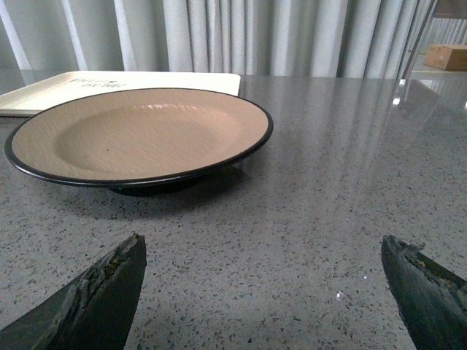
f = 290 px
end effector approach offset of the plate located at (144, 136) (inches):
8
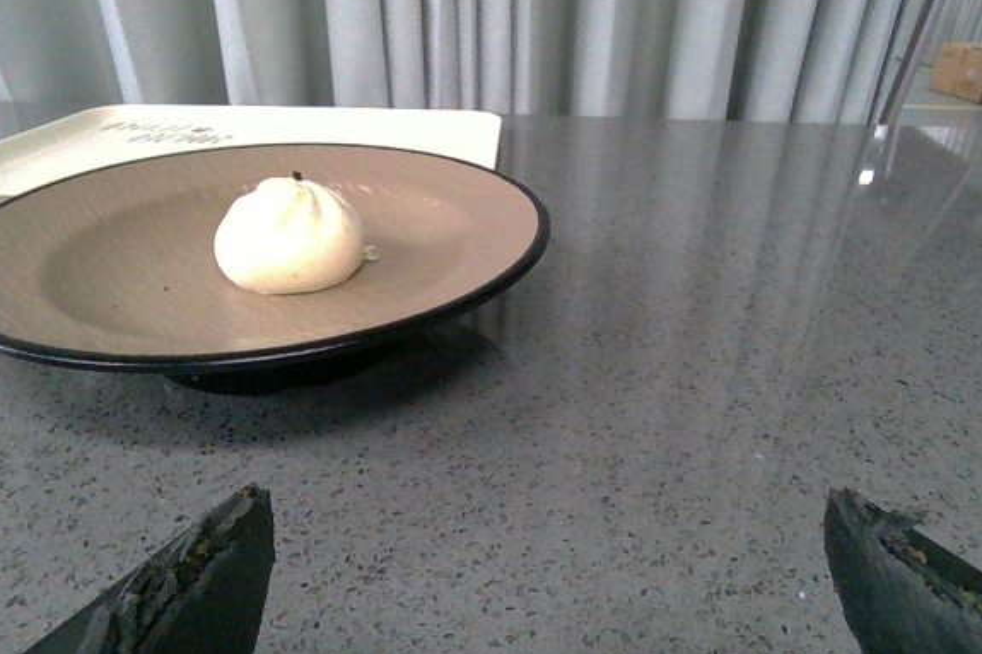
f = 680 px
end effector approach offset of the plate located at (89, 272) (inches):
7
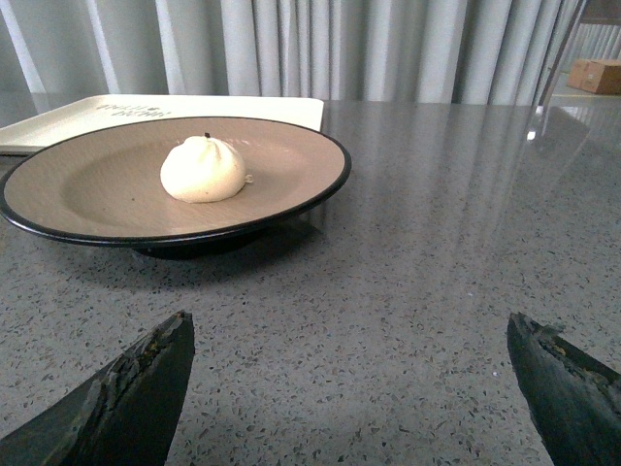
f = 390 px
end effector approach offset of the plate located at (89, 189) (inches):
7
